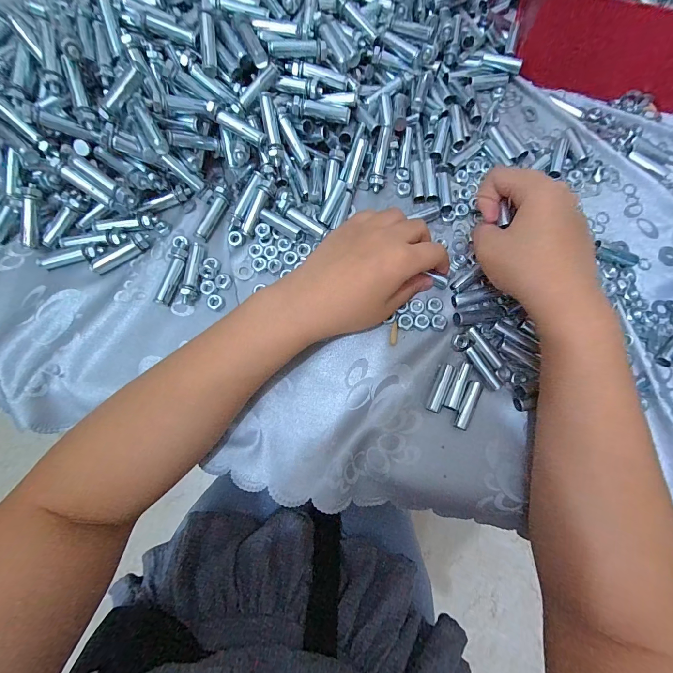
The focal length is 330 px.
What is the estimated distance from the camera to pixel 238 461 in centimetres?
25.8

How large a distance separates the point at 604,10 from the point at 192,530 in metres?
0.687

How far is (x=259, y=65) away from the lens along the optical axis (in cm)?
27.1

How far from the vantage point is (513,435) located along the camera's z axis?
0.258 m

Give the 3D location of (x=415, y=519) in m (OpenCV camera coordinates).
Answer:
(0.219, 0.505, 0.901)

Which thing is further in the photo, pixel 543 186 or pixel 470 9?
pixel 470 9

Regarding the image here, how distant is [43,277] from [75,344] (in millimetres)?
71

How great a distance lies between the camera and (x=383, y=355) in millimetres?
270

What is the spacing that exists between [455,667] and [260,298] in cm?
43.3

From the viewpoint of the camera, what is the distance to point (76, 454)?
212 millimetres

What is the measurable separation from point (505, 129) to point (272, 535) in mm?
502

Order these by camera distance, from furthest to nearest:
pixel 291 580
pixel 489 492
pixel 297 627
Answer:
pixel 291 580 > pixel 297 627 > pixel 489 492

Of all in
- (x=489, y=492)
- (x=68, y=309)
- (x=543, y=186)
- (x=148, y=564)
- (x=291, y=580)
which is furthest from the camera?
(x=148, y=564)

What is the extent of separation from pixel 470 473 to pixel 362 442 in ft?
0.283

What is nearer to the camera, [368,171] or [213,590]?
[368,171]

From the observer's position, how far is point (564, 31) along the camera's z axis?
0.322 meters

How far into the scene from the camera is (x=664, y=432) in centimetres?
25.1

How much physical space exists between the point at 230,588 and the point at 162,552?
0.395ft

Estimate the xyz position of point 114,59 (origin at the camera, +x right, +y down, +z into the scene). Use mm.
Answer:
(-181, -226, 266)

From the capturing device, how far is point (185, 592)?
1.124ft

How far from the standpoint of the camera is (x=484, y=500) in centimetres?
24.8

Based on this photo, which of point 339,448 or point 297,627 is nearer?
point 339,448

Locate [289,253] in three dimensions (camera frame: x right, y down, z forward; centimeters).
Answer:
(-4.1, -7.3, 28.7)
